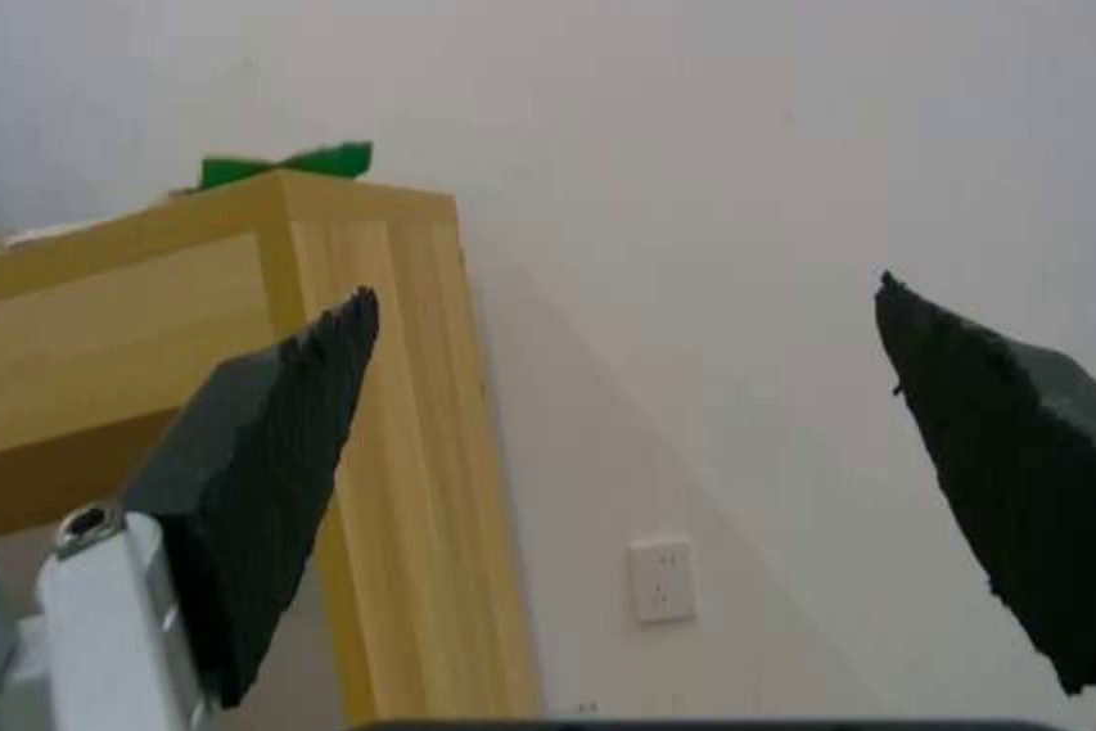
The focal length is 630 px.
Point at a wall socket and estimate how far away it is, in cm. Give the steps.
Pixel: (663, 562)
Endpoints: (632, 581), (694, 577)
Apparent size = √((694 − 632)² + (581 − 577)²) = 62 px
Physical size ≈ 8.7 cm
Distance from the camera = focal length × physical size / apparent size = 630 × 8.7 / 62 = 88.4 cm
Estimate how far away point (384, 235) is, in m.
0.550
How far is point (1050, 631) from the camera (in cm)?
8.5
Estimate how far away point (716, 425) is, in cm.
84.5
